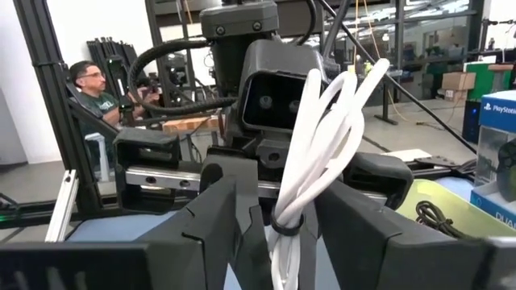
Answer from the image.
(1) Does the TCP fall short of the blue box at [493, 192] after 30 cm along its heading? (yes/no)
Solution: No
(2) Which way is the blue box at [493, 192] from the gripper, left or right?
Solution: right
